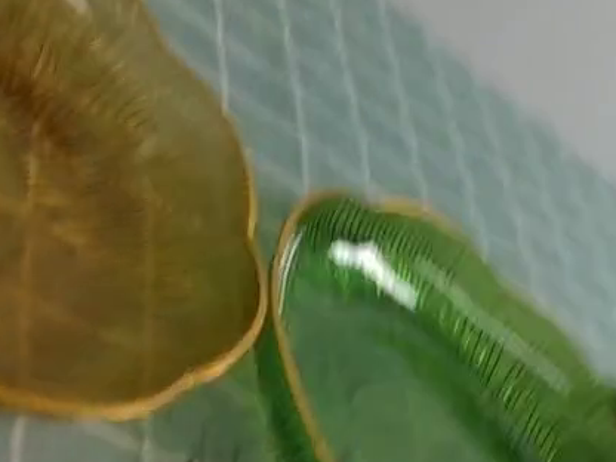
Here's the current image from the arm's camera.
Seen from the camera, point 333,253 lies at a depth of 0.531m.
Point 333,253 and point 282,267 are 0.069m apart.
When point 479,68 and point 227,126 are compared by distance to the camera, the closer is point 227,126.
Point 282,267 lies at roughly 0.465m from the camera.
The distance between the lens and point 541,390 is 0.613m.
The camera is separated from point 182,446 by 0.429m.
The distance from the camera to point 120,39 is 0.500m.
